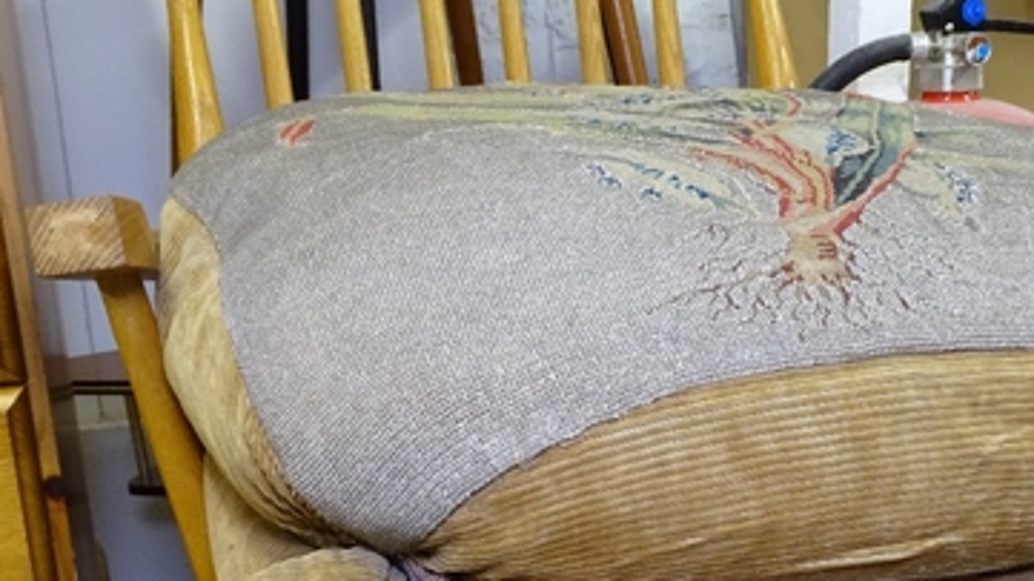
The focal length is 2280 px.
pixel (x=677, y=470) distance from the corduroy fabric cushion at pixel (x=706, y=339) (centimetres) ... 6.5
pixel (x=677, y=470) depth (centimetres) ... 105.7
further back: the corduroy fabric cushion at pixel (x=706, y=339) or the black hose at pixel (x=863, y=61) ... black hose
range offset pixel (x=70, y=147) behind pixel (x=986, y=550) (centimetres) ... 96.3
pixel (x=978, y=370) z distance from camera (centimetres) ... 109.1
